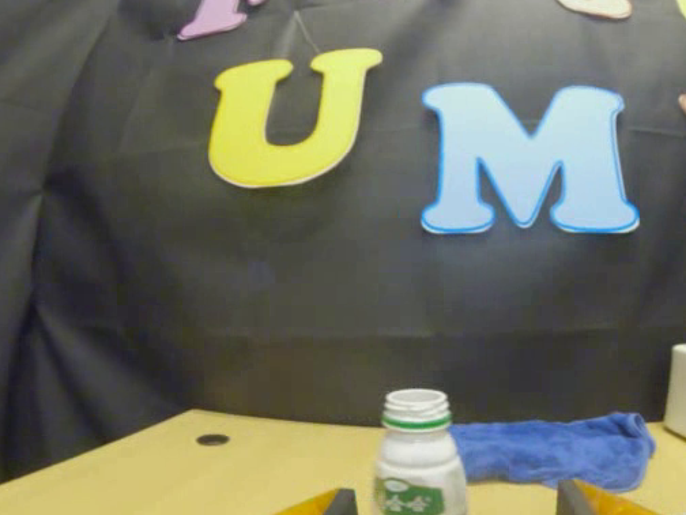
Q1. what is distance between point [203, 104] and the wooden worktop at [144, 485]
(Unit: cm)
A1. Around 90.2 cm, point to point.

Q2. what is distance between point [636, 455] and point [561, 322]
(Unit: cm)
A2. Around 30.9 cm, point to point.

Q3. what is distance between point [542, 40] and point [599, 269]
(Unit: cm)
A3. Around 59.4 cm, point to point.

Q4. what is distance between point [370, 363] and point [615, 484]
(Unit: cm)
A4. Around 49.0 cm, point to point.

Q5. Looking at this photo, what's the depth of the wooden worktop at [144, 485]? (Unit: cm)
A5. Around 49.7 cm.

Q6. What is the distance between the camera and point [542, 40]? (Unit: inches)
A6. Looks like 30.9 in.

